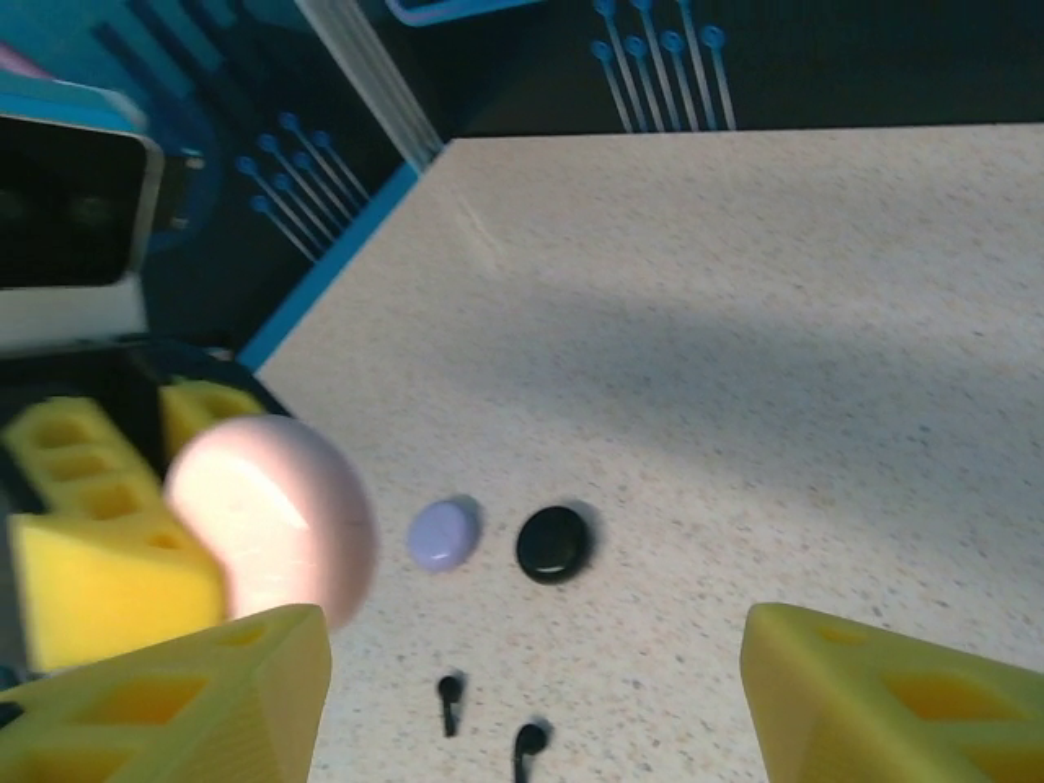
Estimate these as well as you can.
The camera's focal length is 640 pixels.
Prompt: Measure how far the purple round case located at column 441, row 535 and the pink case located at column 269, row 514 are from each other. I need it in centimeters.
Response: 31.4

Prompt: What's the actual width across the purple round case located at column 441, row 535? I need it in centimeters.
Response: 4.7

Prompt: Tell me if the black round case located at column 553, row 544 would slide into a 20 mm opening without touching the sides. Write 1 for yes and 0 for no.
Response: 0

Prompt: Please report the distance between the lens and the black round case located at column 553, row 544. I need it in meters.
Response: 0.383

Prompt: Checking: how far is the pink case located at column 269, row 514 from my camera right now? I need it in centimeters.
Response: 11.9

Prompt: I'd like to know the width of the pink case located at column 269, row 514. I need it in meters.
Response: 0.032

